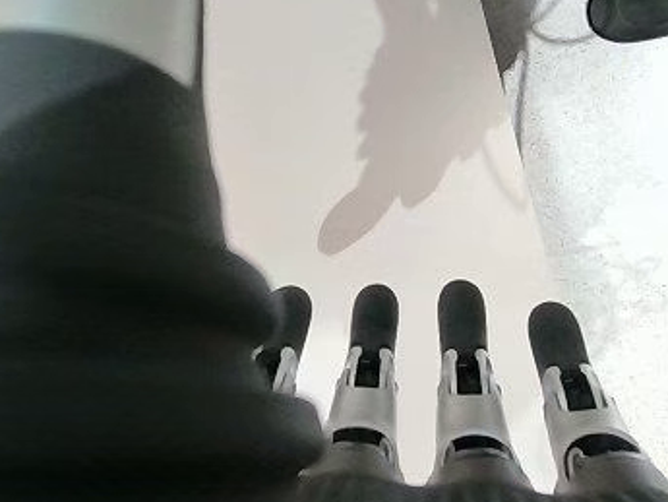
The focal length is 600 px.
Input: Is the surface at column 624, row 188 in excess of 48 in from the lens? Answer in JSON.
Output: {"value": false}
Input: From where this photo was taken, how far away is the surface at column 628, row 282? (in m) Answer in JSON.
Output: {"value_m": 0.588}
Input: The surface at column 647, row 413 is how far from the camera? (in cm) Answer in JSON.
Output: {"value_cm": 61.4}
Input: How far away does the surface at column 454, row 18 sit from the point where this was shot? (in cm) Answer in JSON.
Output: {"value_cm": 45.1}
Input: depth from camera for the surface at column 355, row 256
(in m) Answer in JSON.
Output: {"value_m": 0.301}
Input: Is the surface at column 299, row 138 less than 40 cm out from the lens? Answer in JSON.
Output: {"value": true}
